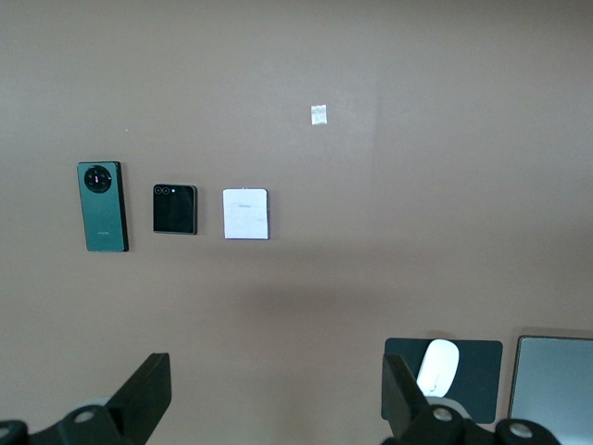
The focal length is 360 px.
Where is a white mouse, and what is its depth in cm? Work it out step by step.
Position in the image: (437, 373)
Edges: (430, 396), (447, 340)
Apparent span = √((447 − 430)² + (396 − 340)²) = 59 px
True span ≈ 10.7 cm
Distance from the camera = focal length × true span ÷ apparent span = 360 × 10.7 ÷ 59 = 65.3 cm
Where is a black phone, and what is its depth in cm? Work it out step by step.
Position in the image: (173, 199)
Edges: (175, 184), (175, 233)
Apparent span = 233 − 184 = 49 px
True span ≈ 8.3 cm
Distance from the camera = focal length × true span ÷ apparent span = 360 × 8.3 ÷ 49 = 61.0 cm
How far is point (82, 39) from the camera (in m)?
0.58
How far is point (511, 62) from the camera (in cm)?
55.8
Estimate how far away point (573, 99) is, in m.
0.56
